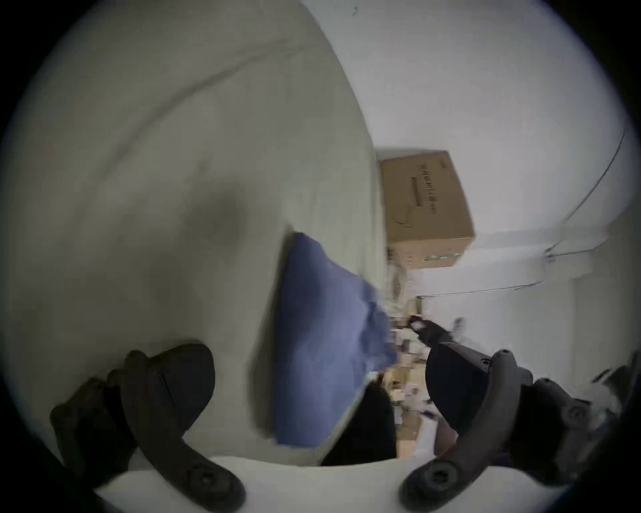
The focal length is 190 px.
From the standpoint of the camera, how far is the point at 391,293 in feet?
2.645

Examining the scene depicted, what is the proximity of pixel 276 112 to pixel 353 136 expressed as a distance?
366 mm

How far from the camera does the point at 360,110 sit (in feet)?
2.314

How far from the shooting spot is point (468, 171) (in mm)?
1020

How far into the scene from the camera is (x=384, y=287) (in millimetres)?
751

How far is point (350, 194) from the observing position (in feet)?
1.092

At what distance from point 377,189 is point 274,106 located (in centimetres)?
70.9

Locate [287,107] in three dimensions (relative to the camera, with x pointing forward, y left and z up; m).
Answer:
(0.146, 0.032, 0.146)

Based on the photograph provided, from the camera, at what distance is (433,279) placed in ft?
9.068

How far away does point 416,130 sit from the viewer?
0.834 metres

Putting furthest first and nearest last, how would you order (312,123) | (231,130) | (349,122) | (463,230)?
(463,230) → (349,122) → (312,123) → (231,130)

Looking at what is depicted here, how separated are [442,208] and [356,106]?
0.653 metres

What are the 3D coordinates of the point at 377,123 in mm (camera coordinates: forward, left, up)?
(843, -312, 734)

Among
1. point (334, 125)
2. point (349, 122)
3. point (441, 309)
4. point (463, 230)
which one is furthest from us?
point (441, 309)

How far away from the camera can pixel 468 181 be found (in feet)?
3.616

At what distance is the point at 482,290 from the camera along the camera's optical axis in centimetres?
261.2

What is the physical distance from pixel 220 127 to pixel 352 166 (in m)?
0.328

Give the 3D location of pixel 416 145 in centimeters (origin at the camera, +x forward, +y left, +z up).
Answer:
(94.0, -58.5, 69.0)

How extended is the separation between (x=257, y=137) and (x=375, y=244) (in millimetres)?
503

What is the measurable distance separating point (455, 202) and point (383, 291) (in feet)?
2.078

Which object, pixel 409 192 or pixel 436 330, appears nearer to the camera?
pixel 436 330

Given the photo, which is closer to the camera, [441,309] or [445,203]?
[445,203]
